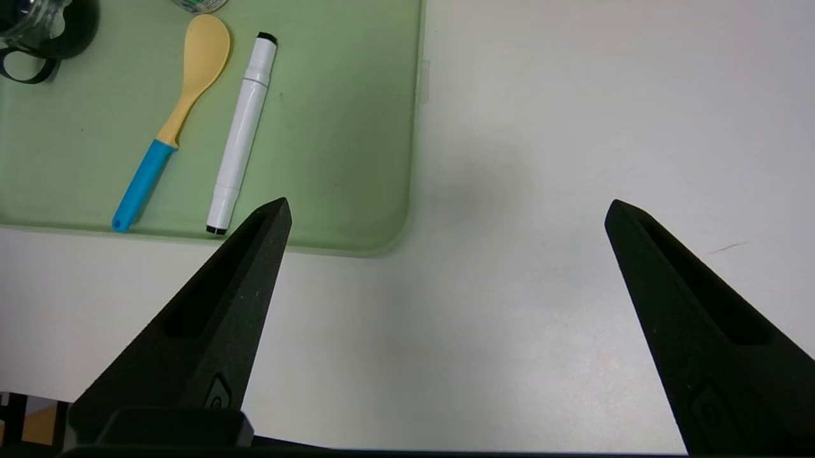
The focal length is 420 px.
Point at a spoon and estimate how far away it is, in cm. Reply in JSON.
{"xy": [172, 120], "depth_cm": 32.3}
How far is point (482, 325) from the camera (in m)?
0.282
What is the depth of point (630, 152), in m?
0.274
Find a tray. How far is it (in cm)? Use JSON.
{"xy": [356, 170], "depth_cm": 30.2}
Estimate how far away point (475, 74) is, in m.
0.295
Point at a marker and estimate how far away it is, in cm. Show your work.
Location: (242, 133)
Edges: (215, 233), (268, 33)
Size in pixels = sqrt((268 - 215)^2 + (233 - 33)^2) = 207 px
Actual size ≈ 15.4 cm
Distance from the camera = focal length * actual size / size in pixels = 420 * 15.4 / 207 = 31.2 cm
